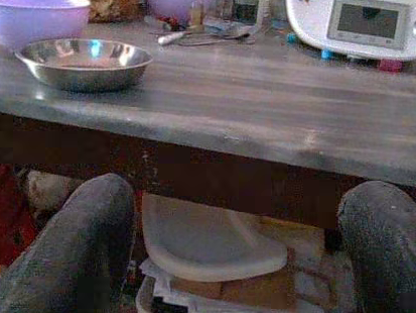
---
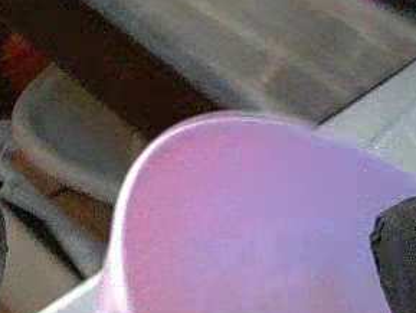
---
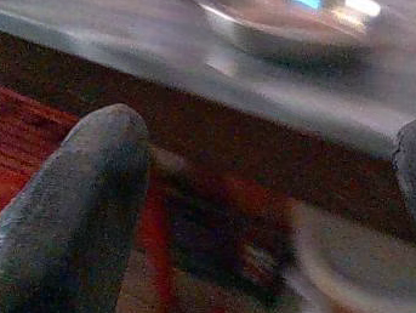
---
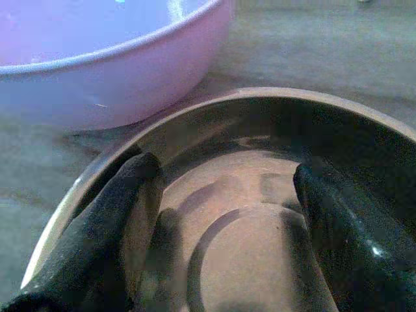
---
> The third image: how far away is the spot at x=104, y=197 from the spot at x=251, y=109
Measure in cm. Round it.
20 cm
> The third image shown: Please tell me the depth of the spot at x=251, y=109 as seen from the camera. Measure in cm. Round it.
27 cm
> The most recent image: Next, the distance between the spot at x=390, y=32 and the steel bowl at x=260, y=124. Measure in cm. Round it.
13 cm
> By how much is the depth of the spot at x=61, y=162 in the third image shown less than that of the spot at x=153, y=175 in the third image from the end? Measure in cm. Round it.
6 cm
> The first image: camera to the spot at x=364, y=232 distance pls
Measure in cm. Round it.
9 cm
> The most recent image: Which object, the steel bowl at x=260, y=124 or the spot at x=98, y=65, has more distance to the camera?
the steel bowl at x=260, y=124
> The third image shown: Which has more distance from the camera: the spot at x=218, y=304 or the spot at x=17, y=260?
the spot at x=218, y=304
